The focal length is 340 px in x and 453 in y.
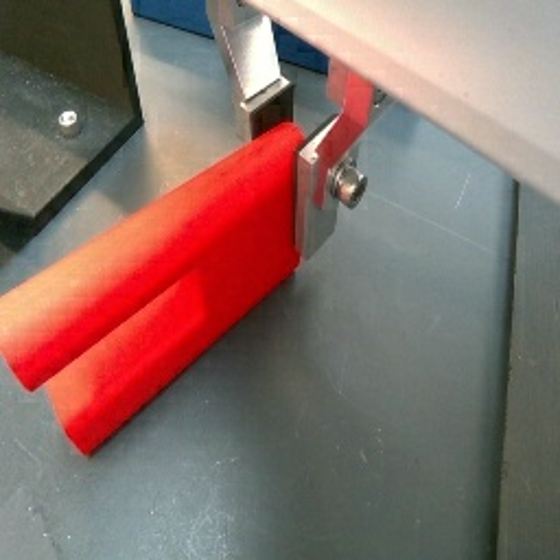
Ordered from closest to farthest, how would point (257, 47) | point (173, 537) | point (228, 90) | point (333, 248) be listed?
point (173, 537), point (257, 47), point (333, 248), point (228, 90)

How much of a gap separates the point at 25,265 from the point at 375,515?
0.16 metres

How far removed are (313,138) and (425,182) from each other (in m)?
0.10

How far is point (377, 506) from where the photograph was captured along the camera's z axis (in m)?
0.12

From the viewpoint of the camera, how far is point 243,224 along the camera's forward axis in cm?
12.6

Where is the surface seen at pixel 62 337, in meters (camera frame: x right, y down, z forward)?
(-0.059, 0.012, 0.095)

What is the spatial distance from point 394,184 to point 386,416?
4.16 inches

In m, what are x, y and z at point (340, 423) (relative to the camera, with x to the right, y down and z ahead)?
(0.025, 0.041, 0.129)

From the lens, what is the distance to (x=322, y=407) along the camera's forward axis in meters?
0.13

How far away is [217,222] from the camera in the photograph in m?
0.12

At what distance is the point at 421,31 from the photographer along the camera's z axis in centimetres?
6.2

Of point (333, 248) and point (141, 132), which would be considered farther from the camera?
point (141, 132)

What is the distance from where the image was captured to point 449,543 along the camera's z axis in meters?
0.11

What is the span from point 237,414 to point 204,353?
0.077ft

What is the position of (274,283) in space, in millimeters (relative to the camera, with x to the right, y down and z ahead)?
(0, 1, 149)

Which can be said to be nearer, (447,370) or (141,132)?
(447,370)

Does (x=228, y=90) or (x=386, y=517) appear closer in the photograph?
(x=386, y=517)

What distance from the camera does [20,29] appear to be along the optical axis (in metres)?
0.20

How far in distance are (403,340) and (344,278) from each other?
33mm

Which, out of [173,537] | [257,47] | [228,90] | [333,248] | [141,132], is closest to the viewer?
[173,537]

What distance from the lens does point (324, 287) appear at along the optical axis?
6.19 inches

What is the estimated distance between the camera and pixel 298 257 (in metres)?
0.16

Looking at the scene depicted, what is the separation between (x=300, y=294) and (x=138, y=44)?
7.71 inches
